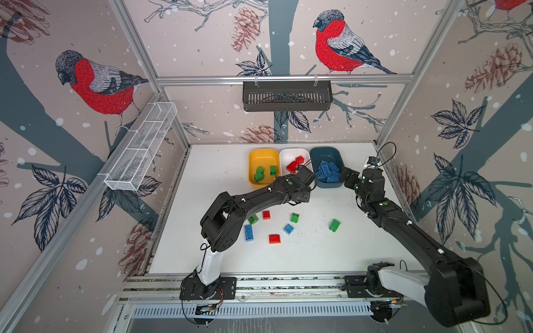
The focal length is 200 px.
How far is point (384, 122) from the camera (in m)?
1.163
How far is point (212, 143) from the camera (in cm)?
126.6
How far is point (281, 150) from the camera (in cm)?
110.6
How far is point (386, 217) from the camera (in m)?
0.572
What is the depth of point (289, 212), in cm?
94.3
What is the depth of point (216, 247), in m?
0.495
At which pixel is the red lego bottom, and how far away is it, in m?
(274, 238), 0.849 m
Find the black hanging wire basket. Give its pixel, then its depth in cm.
(314, 98), 107.8 cm
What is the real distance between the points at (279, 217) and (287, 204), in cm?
7.5
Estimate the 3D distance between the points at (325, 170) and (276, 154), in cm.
27.7
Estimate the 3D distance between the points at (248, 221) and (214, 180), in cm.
30.5
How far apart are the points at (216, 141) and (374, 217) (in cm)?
97.9
